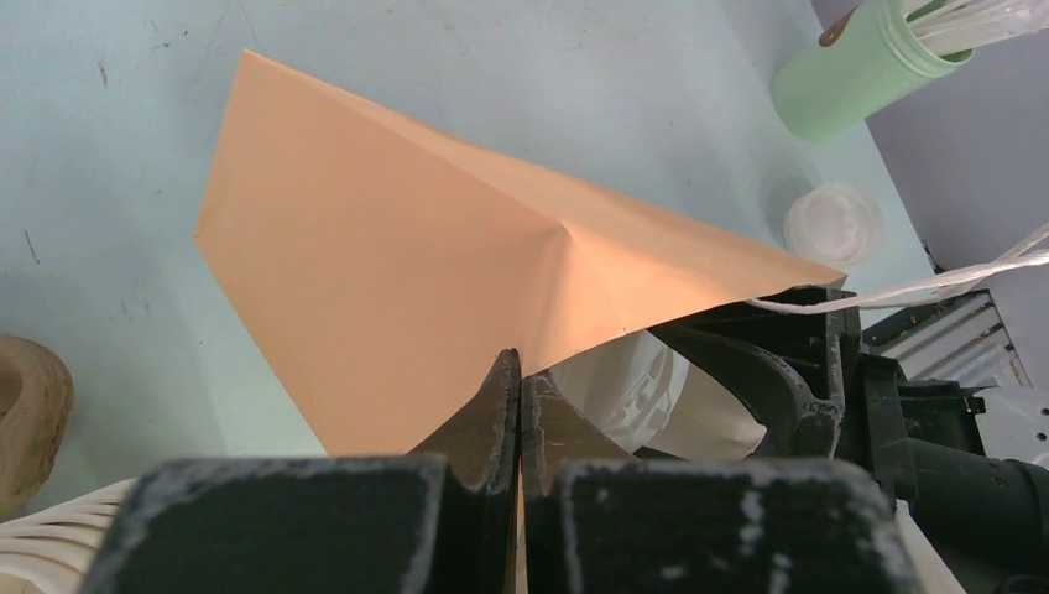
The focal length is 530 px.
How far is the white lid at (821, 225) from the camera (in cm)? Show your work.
Physical size ≈ 11.3 cm
Endpoints: (783, 225), (883, 225)
Size in the image = 883 − 783 = 100 px
Distance from the camera = focal length × physical size / size in the image = 530 × 11.3 / 100 = 59.9 cm
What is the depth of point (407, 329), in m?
0.175
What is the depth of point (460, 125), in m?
0.487
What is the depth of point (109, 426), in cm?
35.5
